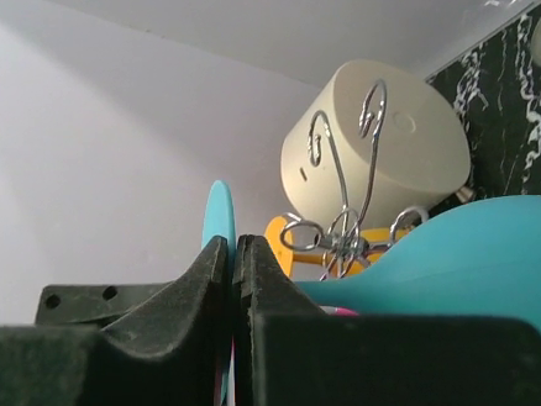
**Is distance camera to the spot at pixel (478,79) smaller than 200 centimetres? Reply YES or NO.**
YES

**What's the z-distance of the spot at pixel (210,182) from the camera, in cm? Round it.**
It's 91 centimetres away.

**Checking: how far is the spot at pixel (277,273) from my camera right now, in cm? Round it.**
I'd estimate 11 centimetres.

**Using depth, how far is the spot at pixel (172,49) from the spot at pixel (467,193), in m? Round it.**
Straight line: 0.60 metres.

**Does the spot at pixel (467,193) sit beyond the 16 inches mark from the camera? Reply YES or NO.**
YES

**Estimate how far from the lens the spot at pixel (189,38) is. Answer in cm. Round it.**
About 93 centimetres from the camera.

